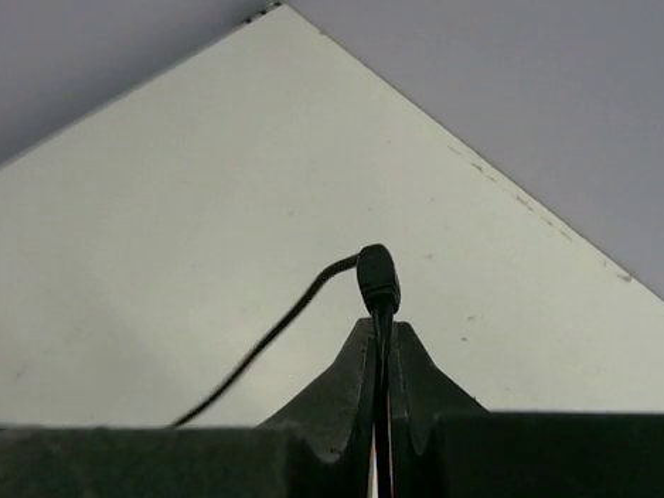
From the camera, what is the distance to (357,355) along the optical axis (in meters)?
0.114

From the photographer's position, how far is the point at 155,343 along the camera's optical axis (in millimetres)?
630

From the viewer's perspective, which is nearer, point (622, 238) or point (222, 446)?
point (222, 446)

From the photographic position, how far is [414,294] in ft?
2.103

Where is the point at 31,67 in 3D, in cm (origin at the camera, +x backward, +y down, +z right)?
(-73.4, -23.0, -37.8)

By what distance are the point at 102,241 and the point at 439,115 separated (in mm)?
455

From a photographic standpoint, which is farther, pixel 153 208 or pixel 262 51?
pixel 262 51

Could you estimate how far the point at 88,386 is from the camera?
0.611 metres

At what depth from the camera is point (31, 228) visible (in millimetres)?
703

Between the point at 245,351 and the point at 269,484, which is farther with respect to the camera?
the point at 245,351

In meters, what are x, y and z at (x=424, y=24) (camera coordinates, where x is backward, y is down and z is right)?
(-0.659, -0.271, 0.111)

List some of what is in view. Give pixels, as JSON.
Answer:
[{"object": "cable", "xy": [269, 341]}]

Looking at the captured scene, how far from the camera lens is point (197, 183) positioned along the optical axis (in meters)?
0.726

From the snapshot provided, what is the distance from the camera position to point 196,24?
85.8cm

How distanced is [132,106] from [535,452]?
834 mm

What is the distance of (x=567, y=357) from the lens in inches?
23.56

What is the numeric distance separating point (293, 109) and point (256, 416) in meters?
0.413

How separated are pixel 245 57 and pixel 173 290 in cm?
37.3
